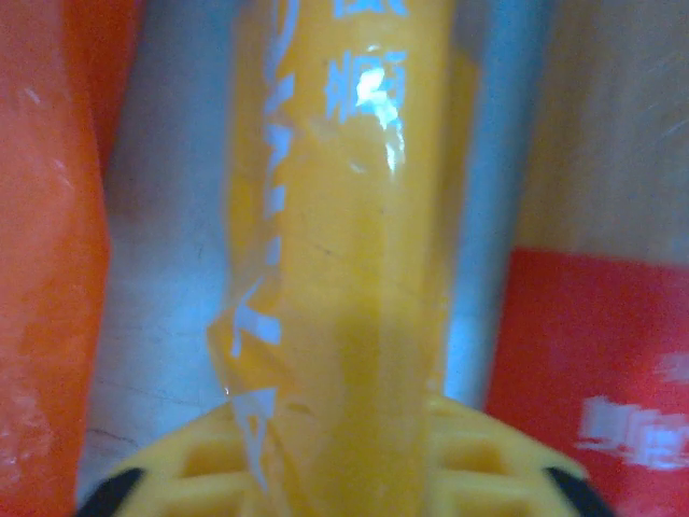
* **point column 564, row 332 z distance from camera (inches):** 3.6
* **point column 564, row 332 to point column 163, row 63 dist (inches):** 4.4
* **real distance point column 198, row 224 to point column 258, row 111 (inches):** 1.2
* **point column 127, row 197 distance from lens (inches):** 4.0
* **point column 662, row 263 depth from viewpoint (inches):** 3.2
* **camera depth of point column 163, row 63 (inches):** 4.0
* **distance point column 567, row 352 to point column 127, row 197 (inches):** 4.2
